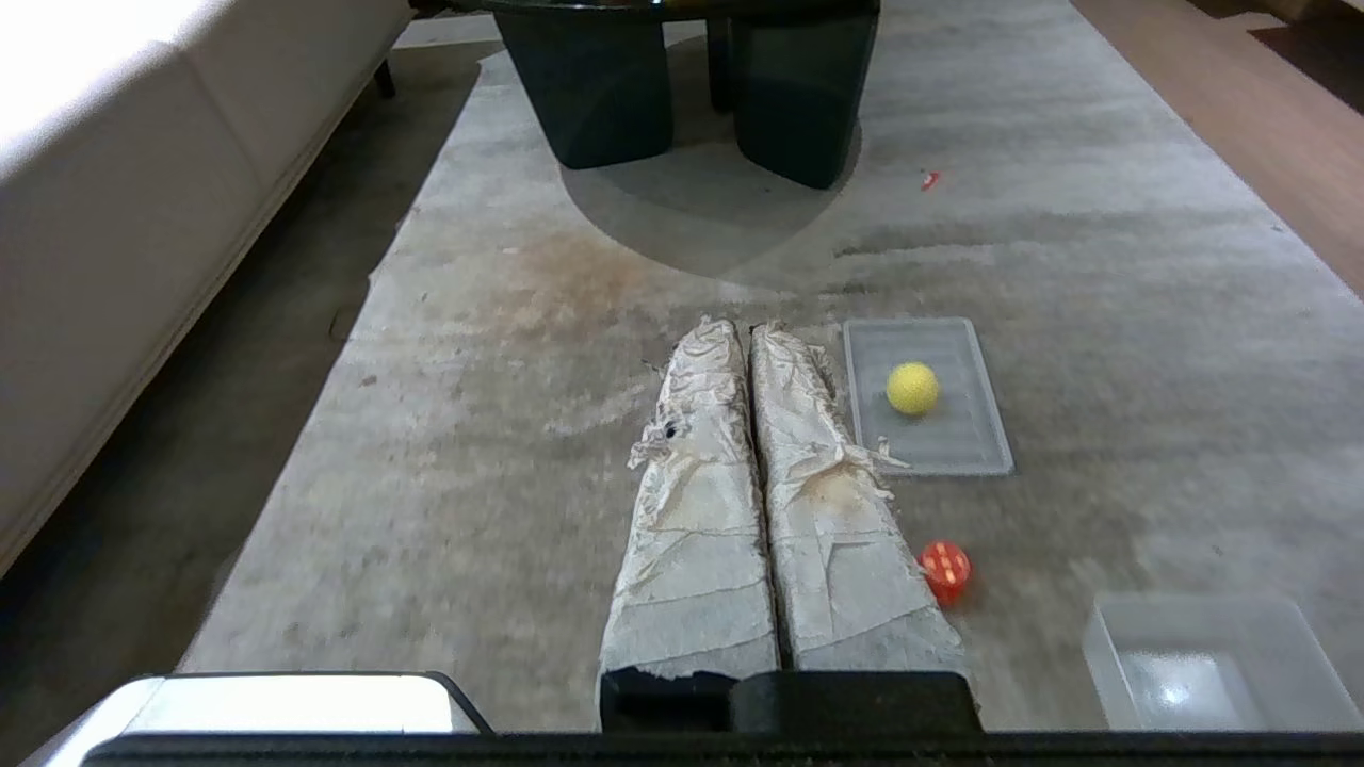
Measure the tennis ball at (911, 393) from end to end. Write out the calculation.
Real size ≈ 7.1 cm
Opposite edges: (908, 416), (917, 361)
Apparent size = √((917 − 908)² + (416 − 361)²) = 56 px
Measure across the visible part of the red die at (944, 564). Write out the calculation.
Real size ≈ 5.9 cm
Opposite edges: (932, 542), (961, 595)
Apparent size = √((961 − 932)² + (595 − 542)²) = 60 px
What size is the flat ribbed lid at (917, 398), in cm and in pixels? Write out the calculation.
Real size ≈ 19.0 cm
Opposite edges: (850, 407), (991, 389)
Apparent size = √((991 − 850)² + (407 − 389)²) = 142 px
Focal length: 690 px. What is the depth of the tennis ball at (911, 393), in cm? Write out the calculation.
Depth = focal length × real size / apparent size = 690 × 7.1 / 56 = 87.5 cm
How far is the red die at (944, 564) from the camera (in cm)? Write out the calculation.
Depth = focal length × real size / apparent size = 690 × 5.9 / 60 = 67.9 cm
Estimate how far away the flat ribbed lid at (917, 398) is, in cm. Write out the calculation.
Depth = focal length × real size / apparent size = 690 × 19.0 / 142 = 92.3 cm
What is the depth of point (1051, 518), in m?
0.788
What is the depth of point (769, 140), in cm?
126.6
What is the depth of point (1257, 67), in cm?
142.7
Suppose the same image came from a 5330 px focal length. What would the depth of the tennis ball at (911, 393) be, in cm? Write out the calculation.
Depth = focal length × real size / apparent size = 5330 × 7.1 / 56 = 675.8 cm
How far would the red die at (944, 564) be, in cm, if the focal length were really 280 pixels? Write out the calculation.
Depth = focal length × real size / apparent size = 280 × 5.9 / 60 = 27.5 cm
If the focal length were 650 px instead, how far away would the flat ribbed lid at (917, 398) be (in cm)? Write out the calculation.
Depth = focal length × real size / apparent size = 650 × 19.0 / 142 = 87.0 cm
